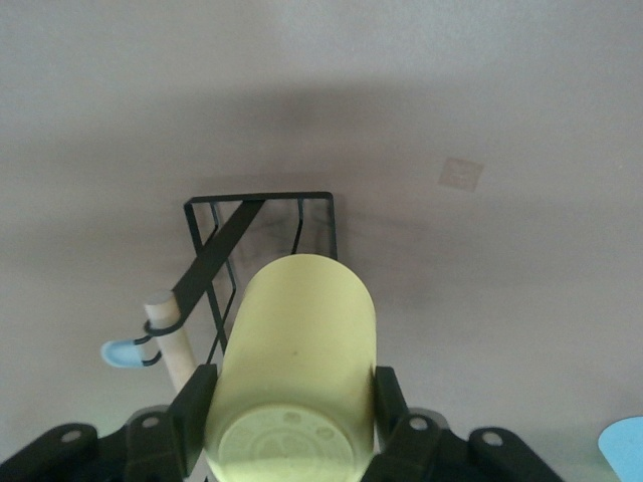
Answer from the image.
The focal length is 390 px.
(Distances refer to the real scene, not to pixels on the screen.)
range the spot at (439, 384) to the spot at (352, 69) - 31.8 cm
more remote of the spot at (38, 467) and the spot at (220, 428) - the spot at (220, 428)
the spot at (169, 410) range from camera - 12.2 cm
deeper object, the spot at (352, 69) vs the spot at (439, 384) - the spot at (439, 384)
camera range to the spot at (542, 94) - 27.2 cm
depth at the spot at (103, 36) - 28.9 cm
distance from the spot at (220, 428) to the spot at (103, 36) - 30.2 cm
